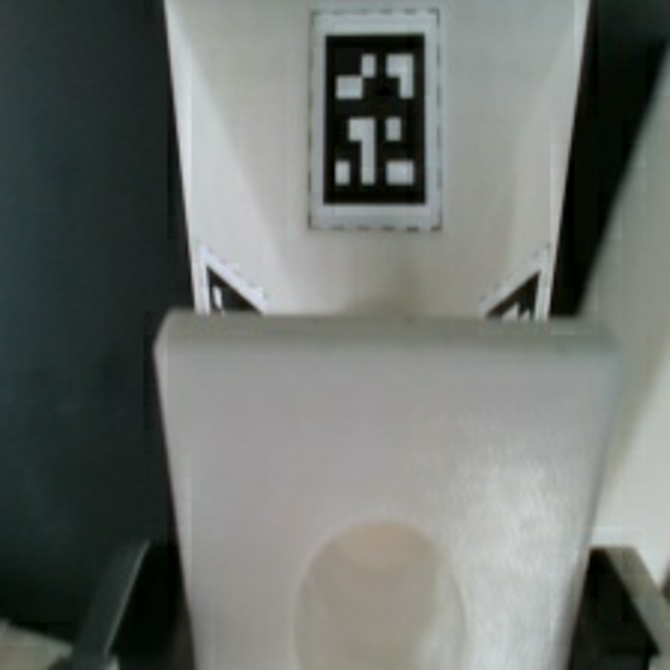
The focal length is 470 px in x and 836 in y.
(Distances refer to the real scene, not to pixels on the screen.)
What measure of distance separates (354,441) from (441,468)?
0.01 meters

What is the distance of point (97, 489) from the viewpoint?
0.14 metres

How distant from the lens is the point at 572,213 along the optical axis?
0.390 ft

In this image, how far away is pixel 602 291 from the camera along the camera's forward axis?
0.12m

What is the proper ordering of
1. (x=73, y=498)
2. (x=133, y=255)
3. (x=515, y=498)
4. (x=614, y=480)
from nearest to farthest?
(x=515, y=498)
(x=614, y=480)
(x=133, y=255)
(x=73, y=498)

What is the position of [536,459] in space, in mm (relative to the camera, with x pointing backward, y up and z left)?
(-60, -9, -25)

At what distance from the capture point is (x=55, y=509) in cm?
14.6

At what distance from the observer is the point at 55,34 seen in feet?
0.35

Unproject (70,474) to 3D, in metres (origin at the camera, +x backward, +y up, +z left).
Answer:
(-0.143, -0.024, 0.081)

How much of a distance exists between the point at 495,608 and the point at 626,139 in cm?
8.1

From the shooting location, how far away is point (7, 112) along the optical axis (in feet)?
0.37

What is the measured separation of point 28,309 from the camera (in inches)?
5.02

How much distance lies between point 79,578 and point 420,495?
13.6cm

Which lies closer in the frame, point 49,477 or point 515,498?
point 515,498

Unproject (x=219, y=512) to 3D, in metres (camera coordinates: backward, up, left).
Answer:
(-0.064, -0.014, 0.016)

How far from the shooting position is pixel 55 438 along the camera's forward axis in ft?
0.46

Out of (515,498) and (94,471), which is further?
(94,471)

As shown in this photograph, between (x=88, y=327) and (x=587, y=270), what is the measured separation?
0.13 metres

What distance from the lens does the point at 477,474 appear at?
0.06m

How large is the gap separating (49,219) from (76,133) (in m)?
0.02

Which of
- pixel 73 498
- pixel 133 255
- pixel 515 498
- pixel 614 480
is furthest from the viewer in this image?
pixel 73 498

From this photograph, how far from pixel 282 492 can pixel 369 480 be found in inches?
0.45

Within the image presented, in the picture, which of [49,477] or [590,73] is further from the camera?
[49,477]
